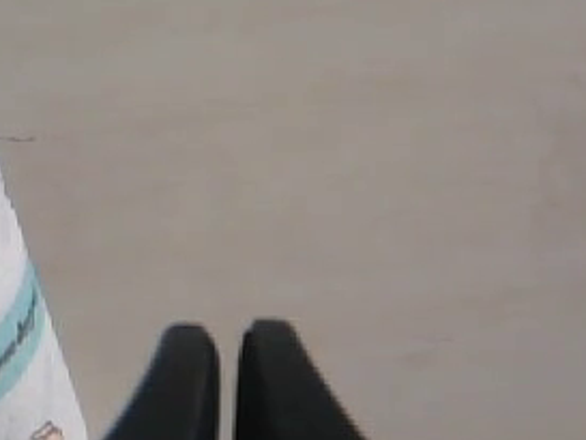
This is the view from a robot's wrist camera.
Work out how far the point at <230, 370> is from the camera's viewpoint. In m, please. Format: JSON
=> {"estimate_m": 0.105}
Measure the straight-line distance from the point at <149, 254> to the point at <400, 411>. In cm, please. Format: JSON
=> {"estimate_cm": 12.0}
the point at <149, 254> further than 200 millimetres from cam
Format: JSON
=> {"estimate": true}
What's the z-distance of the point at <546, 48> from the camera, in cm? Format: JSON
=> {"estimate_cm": 47.6}
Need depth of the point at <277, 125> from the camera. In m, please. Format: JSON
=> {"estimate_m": 0.457}
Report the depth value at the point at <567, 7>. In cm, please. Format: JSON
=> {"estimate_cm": 50.1}
